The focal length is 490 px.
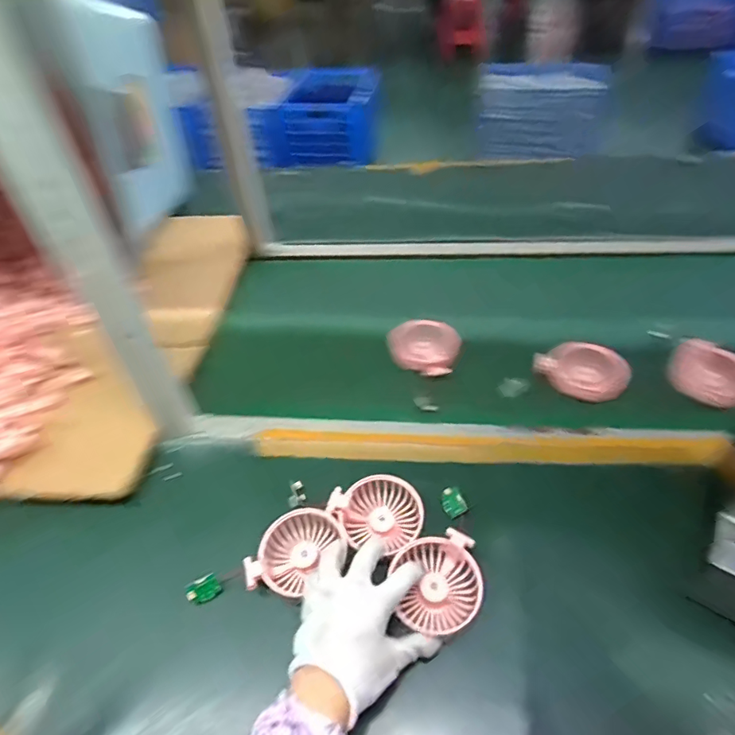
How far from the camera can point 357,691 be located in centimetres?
39.5

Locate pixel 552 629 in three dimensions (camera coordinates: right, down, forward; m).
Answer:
(0.183, 0.259, 0.480)

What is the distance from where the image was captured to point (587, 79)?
2.27 m

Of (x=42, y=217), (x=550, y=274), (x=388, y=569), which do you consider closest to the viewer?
(x=42, y=217)

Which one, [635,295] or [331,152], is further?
[331,152]

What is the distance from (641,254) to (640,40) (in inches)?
66.01

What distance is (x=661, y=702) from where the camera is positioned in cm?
43.0

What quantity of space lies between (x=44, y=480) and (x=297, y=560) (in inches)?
14.13

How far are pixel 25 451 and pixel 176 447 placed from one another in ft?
0.63

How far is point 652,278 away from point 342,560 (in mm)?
943

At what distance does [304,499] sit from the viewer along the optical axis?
0.56 m

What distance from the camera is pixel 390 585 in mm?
450

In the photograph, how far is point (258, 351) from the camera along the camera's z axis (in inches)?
30.52

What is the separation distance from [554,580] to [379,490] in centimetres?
20.1

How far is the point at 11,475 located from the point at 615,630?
70.3cm

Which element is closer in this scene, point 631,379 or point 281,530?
point 281,530

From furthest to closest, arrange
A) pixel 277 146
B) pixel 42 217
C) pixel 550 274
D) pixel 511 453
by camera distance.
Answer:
pixel 277 146 → pixel 550 274 → pixel 511 453 → pixel 42 217

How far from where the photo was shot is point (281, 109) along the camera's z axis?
2.06m

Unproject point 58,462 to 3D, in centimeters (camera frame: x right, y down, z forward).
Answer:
(-40.1, 12.3, 62.9)

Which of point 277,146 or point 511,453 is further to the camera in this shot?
point 277,146

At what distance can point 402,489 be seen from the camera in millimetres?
548

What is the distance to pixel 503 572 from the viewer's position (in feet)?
1.67

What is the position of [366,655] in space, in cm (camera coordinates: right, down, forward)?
(-0.1, 24.5, 41.3)
